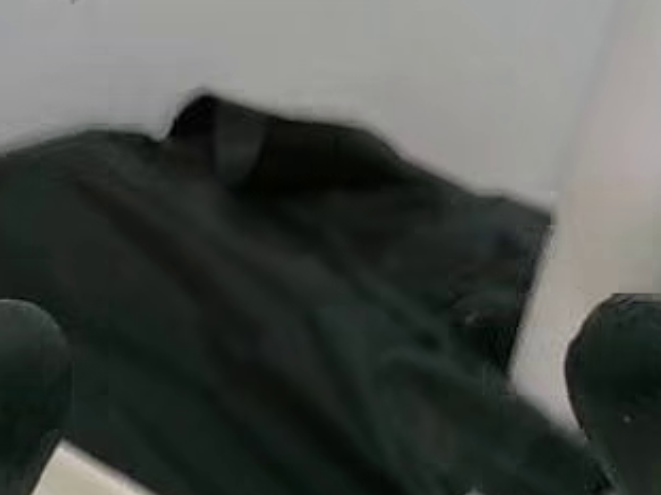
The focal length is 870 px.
Prompt: What's the distance from my viewpoint to the spot at (604, 385)?
Response: 9.3 cm

Prompt: Can you tell me whether the spot at (205, 230) or the spot at (472, 391) is closer to the camera?
Response: The spot at (472, 391)

Prompt: Depth to the spot at (623, 120), please.
Response: 19.2 cm

Prompt: Could you figure out which of the spot at (162, 349) and the spot at (604, 455) is farther away?
Response: The spot at (162, 349)

